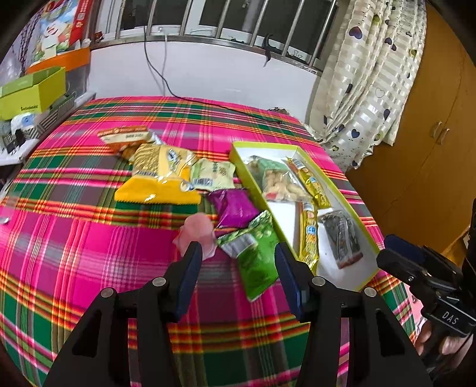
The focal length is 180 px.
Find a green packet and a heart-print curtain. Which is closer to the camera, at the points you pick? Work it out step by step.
Green packet: pixel (256, 256), depth: about 16.6 cm
Heart-print curtain: pixel (363, 89), depth: about 56.3 cm
Comparison: 16.6 < 56.3
Answer: green packet
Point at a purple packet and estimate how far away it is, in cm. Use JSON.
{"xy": [235, 205], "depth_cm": 20.7}
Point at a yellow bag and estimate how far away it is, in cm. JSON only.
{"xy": [161, 179], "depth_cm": 19.2}
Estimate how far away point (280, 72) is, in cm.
62.1
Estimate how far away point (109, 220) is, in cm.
18.2
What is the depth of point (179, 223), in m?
0.209
